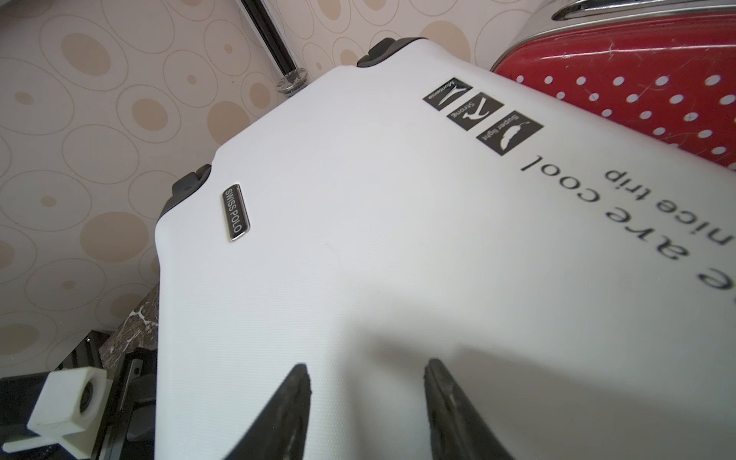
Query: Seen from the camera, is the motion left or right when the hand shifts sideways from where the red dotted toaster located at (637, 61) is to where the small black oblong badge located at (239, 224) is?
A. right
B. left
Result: B. left
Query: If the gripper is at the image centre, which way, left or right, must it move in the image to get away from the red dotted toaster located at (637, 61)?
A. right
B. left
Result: B. left
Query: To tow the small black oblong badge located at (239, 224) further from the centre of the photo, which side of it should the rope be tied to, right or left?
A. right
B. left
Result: B. left
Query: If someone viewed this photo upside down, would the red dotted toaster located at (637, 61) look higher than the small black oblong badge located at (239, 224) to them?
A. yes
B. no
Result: B. no
